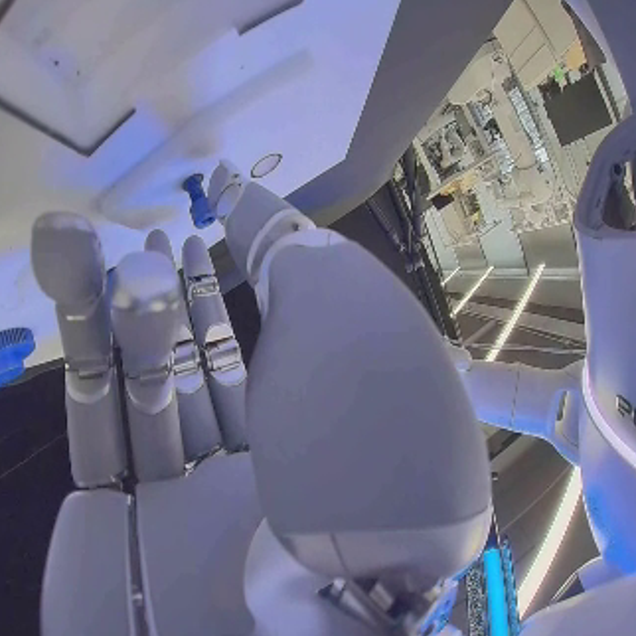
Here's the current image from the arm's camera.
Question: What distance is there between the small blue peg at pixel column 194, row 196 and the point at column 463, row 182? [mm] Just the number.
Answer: 3374

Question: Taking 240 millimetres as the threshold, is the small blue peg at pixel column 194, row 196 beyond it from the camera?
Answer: no

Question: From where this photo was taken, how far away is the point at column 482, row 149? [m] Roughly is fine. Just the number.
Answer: 2.66

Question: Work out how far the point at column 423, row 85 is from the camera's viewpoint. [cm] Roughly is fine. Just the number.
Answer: 19

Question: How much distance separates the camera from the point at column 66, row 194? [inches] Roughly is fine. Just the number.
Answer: 3

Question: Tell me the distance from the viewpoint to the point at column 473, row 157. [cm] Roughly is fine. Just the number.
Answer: 276

